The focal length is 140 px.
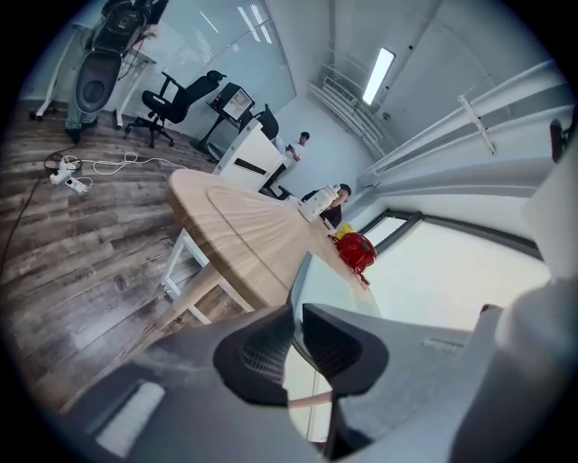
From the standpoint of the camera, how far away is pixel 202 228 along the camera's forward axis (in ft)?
0.34

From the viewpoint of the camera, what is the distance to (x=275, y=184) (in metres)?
3.43

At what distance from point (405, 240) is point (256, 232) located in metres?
1.82

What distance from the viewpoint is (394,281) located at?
105.0 cm

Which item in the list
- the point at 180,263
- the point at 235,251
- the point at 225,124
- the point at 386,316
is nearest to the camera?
the point at 235,251

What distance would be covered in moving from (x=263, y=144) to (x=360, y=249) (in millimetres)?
586

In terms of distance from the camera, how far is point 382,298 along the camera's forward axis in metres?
1.01

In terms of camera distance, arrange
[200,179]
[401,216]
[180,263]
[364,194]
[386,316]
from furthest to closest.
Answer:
[364,194] > [401,216] > [386,316] > [180,263] > [200,179]

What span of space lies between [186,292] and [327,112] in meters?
4.23

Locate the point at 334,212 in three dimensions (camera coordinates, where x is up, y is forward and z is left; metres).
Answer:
(0.265, 1.537, -0.498)

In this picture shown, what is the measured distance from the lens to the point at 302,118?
2.86 meters

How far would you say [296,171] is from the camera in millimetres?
3245

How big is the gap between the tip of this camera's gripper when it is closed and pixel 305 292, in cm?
4.6

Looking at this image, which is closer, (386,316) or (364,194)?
(386,316)

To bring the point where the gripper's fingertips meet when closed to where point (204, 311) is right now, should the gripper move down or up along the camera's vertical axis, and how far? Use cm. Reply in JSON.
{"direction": "down", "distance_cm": 38.5}

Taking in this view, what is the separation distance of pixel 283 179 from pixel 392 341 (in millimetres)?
3640

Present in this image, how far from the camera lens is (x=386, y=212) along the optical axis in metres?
2.09

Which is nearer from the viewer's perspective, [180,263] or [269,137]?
[180,263]

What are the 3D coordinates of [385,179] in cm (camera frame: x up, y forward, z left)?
(93.0, 194.0, -156.7)

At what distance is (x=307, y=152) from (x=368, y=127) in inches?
61.02

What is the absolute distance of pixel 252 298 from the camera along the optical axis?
0.11 metres

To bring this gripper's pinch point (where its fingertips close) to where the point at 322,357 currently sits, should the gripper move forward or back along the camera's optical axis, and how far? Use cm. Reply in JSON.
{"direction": "back", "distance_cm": 3.5}

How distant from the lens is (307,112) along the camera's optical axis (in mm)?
2802

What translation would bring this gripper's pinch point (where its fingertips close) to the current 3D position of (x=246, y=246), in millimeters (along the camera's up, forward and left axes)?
(41, 26, 55)

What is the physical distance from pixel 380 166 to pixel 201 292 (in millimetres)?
2597

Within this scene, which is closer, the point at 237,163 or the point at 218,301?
the point at 237,163

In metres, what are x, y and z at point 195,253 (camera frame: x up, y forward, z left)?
(-0.063, 0.401, 0.323)
